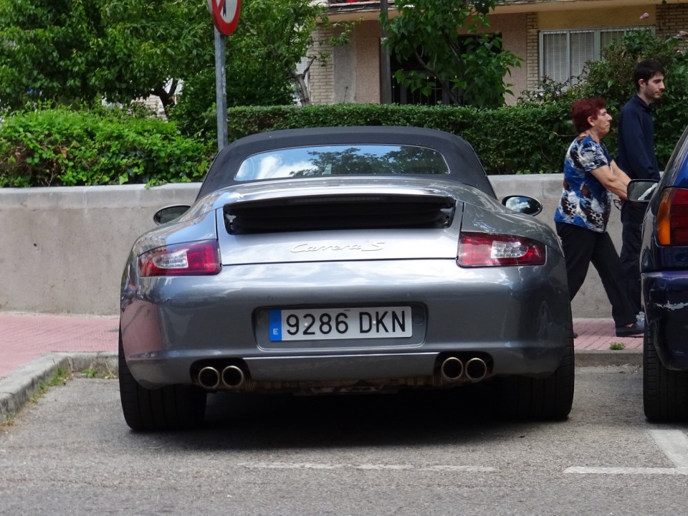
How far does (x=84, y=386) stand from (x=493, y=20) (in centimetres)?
1869

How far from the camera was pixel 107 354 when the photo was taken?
330 inches

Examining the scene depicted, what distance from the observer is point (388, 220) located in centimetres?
547

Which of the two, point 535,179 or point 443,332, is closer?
point 443,332

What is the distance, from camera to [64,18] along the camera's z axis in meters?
28.8

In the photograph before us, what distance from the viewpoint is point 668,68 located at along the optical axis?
10.9 m

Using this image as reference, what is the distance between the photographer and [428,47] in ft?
40.8

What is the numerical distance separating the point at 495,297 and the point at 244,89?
12398 mm

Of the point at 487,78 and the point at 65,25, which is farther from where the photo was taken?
the point at 65,25

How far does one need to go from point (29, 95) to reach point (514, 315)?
25.0 m

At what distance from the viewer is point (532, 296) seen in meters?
5.40

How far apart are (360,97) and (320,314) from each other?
20.9 meters

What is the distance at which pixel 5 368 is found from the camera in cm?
775

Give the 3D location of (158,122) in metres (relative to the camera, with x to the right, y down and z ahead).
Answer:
(-1.68, -1.22, 11.85)

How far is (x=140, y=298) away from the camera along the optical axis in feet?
18.1

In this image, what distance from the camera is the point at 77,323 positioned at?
10429mm

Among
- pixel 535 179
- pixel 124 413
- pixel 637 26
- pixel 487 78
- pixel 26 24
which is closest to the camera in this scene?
pixel 124 413

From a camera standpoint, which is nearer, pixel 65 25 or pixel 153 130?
pixel 153 130

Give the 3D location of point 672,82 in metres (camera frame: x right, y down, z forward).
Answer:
(2.68, -1.43, 10.68)

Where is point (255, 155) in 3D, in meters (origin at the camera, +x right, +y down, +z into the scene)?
(-0.45, -0.52, 6.69)

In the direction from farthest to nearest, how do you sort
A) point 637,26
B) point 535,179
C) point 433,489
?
point 637,26 > point 535,179 > point 433,489

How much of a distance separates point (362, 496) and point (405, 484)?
0.26 metres

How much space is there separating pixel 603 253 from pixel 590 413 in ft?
8.81
